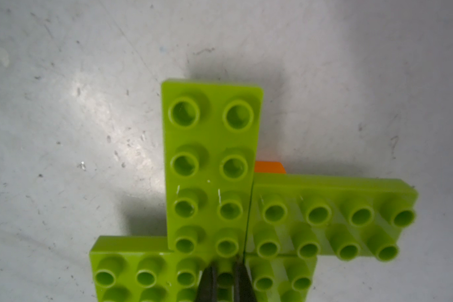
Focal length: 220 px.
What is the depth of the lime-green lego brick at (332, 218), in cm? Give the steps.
Physical span: about 6.0 cm
Edges: (249, 214), (412, 222)
Span in the image = sqrt((412 - 249)^2 + (222 - 214)^2) = 163 px
Distance = focal length * physical span / span in the image = 220 * 6.0 / 163 = 8.1 cm
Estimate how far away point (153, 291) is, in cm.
9.6
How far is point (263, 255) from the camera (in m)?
0.083
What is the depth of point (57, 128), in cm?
9.1
